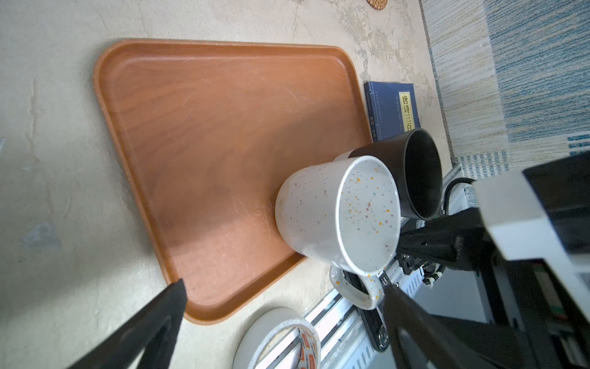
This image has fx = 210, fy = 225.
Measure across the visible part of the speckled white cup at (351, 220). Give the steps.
Physical span ≈ 9.7 cm
Edge pixels: (316, 258), (392, 178)
Span in the image = √((392 - 316)² + (258 - 178)²) = 110 px
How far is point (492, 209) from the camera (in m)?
0.10
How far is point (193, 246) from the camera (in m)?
0.18
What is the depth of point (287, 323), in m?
0.20
